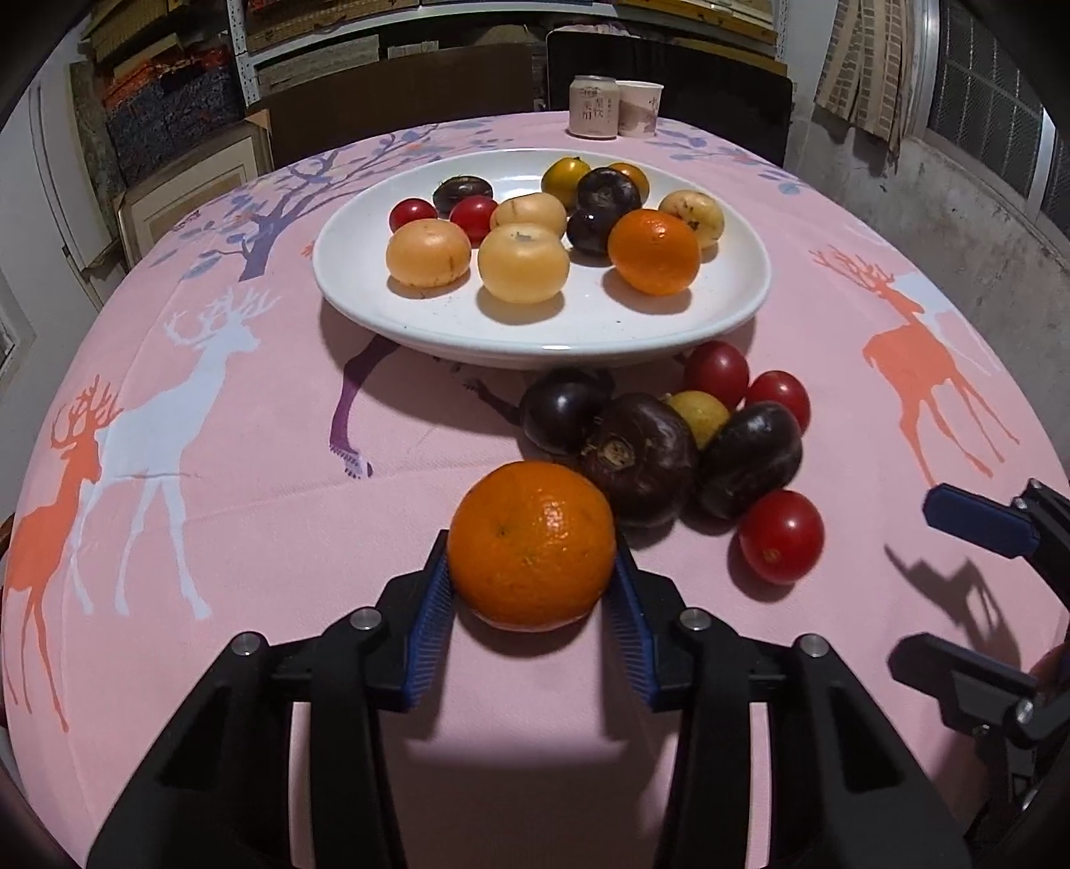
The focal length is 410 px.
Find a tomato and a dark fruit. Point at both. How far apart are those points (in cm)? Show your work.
Tomato: pixel (782, 532), depth ≈ 10.4 cm
Dark fruit: pixel (640, 454), depth ≈ 11.9 cm
Difference across the image ≈ 4.8 cm
Depth difference = 11.9 − 10.4 = 1.5 cm
Straight-line distance = √(difference across the image² + depth difference²) = √(4.8² + 1.5²) = 5.0 cm
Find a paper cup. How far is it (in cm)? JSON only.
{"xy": [640, 97], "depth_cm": 38.5}
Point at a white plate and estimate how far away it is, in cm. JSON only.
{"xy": [600, 321], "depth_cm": 18.2}
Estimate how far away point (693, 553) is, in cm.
12.7
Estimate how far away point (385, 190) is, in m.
0.24
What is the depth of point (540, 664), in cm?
10.8
